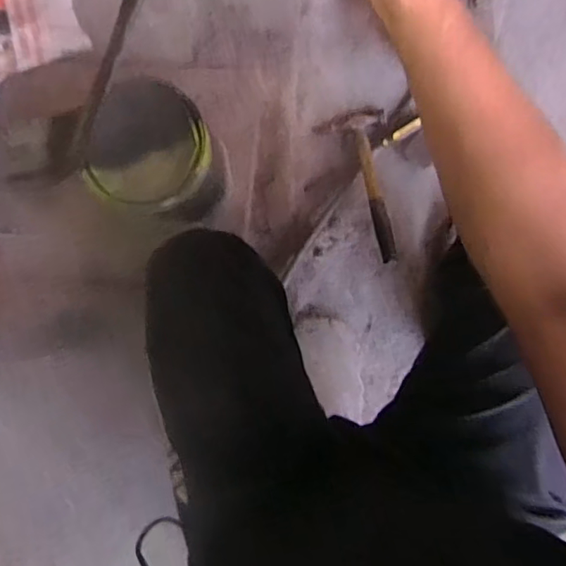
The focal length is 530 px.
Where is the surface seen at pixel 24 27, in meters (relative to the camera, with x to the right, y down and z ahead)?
(-0.402, -0.397, 0.829)

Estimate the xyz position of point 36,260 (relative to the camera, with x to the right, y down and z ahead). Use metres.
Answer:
(-0.402, -0.036, 0.871)

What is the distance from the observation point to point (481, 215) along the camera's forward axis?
0.339m

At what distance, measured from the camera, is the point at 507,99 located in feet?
1.011

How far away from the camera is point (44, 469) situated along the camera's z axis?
866mm

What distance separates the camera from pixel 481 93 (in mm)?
308

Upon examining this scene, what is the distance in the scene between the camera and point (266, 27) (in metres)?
0.870

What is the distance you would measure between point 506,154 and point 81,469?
81.8 centimetres

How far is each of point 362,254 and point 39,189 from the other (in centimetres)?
52.5

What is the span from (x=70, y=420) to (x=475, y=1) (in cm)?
88.0

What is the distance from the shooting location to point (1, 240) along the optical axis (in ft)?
2.845

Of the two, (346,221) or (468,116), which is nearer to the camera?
(468,116)

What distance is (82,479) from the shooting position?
0.872 m

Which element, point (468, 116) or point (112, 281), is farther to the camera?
point (112, 281)

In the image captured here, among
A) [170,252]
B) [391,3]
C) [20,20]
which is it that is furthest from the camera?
[20,20]

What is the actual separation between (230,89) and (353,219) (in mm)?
280

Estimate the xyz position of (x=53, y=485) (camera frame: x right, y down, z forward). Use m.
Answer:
(-0.373, 0.328, 0.866)

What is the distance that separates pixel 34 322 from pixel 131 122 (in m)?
0.384

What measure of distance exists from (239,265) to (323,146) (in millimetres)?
292

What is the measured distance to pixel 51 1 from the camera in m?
0.844

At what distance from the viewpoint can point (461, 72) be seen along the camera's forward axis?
0.307m

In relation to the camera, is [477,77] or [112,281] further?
[112,281]

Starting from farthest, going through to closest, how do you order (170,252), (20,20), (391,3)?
(20,20) > (170,252) > (391,3)
